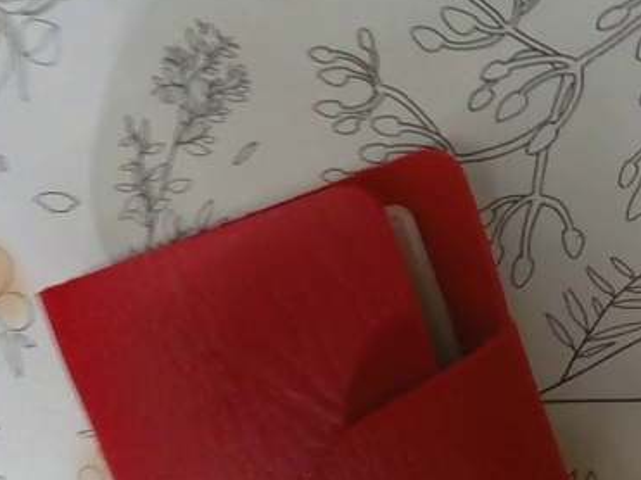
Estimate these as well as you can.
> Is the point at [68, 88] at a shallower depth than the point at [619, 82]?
No
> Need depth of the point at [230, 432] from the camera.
~0.114 m
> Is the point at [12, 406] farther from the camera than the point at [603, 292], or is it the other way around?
The point at [12, 406]
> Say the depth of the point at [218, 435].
~0.115 m
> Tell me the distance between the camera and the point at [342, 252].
~0.105 m
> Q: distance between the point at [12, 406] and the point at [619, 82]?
~0.135 m
